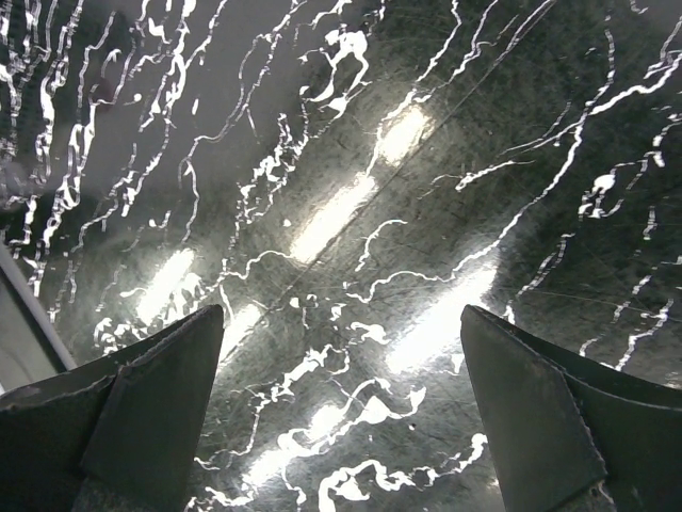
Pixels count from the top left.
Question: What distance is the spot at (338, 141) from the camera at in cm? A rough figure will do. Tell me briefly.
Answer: The spot at (338, 141) sits about 22 cm away.

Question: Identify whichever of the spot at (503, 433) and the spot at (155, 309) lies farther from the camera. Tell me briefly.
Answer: The spot at (155, 309) is more distant.

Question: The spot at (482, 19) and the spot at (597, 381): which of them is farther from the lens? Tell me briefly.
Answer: Farther: the spot at (482, 19)

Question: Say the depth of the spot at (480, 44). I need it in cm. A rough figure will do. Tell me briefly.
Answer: The camera is 18 cm from the spot at (480, 44).

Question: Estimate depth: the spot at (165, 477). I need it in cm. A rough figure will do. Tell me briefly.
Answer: 10 cm, roughly.

